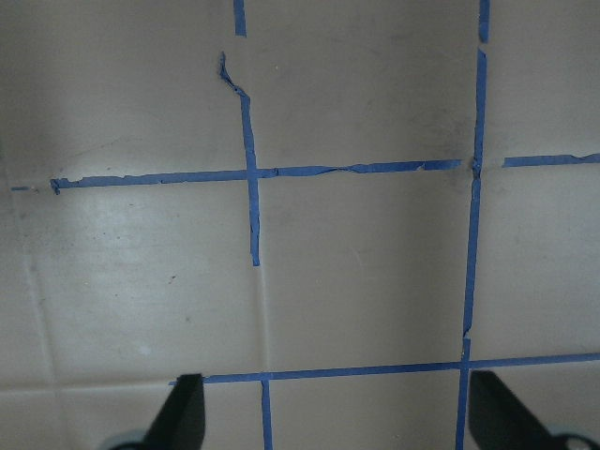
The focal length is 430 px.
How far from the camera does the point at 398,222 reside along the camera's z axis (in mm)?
465

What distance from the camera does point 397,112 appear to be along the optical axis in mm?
438

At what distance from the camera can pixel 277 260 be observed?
1.543 feet

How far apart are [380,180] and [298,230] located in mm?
101

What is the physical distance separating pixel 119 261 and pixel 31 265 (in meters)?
0.094

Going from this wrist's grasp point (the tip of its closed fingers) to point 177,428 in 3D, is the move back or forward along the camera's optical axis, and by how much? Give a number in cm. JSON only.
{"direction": "back", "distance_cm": 4.6}

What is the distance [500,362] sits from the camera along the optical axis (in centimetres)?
51.0

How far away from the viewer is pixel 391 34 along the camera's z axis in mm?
420

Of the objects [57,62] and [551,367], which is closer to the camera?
[57,62]

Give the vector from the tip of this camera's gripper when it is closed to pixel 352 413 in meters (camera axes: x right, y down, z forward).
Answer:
(0.045, 0.170, 0.360)

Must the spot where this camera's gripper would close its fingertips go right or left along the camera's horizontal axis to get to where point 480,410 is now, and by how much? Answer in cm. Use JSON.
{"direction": "right", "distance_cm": 4.4}

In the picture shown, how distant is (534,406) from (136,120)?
563mm

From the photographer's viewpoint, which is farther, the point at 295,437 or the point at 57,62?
the point at 295,437

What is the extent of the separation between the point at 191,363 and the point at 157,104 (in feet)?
0.940

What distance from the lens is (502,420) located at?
12.1 cm

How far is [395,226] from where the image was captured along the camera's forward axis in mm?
466

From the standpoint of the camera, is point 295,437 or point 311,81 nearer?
point 311,81

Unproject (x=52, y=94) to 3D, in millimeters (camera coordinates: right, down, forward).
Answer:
(-247, -125, 422)

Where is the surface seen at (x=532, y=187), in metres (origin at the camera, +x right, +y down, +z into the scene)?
(0.241, -0.037, 0.461)

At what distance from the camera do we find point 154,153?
1.440 ft

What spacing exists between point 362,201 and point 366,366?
7.72 inches

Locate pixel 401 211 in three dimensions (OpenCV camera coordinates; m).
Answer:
(0.102, -0.011, 0.463)

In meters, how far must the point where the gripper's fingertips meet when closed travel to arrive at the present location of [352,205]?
0.312

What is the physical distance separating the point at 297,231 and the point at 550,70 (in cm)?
30.4

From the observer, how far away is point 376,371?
507mm
